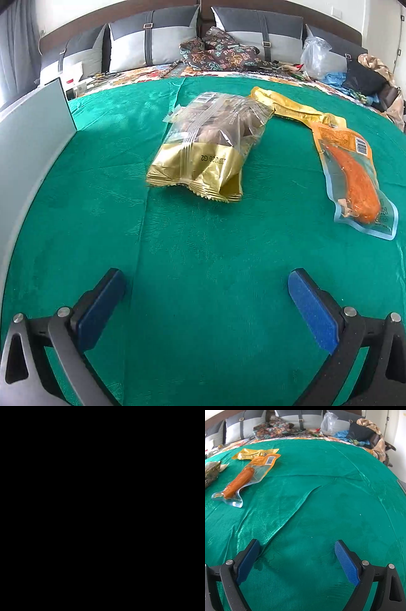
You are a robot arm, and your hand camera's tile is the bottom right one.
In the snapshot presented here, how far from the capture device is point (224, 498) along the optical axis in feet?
0.47

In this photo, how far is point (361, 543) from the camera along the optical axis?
4.88 inches

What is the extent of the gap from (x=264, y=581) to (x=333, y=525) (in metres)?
0.11

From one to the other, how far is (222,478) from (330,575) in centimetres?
31.8

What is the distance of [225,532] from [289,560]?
10.4cm

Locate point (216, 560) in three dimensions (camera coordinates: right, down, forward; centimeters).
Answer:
(-11.9, 6.8, 8.9)

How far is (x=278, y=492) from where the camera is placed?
0.17m

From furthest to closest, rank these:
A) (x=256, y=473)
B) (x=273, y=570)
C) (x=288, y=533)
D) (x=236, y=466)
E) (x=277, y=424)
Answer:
1. (x=277, y=424)
2. (x=236, y=466)
3. (x=256, y=473)
4. (x=288, y=533)
5. (x=273, y=570)

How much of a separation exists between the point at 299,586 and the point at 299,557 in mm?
35

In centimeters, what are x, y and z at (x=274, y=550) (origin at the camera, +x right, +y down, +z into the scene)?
(-3.6, 4.7, 11.2)

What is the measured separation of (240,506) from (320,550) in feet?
0.46

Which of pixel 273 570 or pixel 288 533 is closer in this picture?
pixel 273 570

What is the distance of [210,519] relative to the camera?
4.95 inches

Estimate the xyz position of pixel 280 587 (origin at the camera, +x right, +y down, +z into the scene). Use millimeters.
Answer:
(-25, 83, 86)

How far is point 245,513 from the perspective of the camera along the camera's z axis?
0.462ft

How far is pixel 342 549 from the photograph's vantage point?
0.09m

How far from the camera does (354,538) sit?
128mm

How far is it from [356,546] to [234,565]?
13.9 centimetres

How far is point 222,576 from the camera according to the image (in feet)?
0.14

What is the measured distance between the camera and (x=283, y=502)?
15.9 centimetres

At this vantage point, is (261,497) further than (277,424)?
No

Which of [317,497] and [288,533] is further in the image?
[317,497]

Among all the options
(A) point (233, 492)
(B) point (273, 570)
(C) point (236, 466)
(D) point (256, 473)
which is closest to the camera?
(B) point (273, 570)
